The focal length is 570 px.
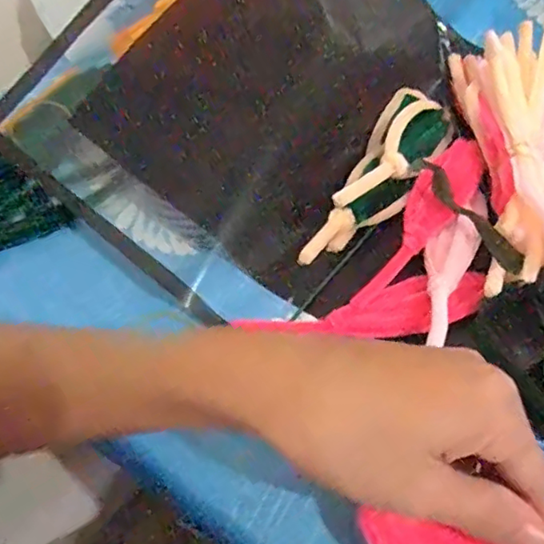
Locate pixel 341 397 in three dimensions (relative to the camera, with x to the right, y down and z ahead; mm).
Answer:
(22, 40, 178)

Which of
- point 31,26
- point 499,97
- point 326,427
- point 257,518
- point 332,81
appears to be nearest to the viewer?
point 326,427

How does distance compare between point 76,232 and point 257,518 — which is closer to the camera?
point 257,518

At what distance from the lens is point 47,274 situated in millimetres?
324

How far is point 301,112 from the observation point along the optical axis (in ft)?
1.13

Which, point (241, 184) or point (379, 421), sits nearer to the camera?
point (379, 421)

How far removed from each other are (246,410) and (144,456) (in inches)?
4.33

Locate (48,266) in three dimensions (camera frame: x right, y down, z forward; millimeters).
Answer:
(-123, -2, 327)

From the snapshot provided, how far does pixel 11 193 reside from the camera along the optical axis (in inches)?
13.64

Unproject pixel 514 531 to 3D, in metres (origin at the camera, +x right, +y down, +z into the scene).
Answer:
(0.080, 0.086, 0.180)

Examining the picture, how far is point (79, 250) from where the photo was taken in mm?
324

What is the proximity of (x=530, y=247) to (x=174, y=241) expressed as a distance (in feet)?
0.60

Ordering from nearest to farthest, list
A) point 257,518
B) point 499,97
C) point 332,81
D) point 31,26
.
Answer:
point 257,518
point 499,97
point 332,81
point 31,26

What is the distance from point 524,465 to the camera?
18.6 centimetres

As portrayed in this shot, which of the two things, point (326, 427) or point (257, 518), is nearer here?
point (326, 427)

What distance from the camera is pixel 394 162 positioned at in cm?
30.4

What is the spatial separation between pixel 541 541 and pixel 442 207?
172 mm

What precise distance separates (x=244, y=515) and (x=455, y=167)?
211 millimetres

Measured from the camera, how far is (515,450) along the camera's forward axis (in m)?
0.18

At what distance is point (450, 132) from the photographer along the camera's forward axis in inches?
13.62

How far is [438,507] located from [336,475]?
36mm

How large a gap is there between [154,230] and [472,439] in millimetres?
214

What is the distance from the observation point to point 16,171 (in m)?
0.35
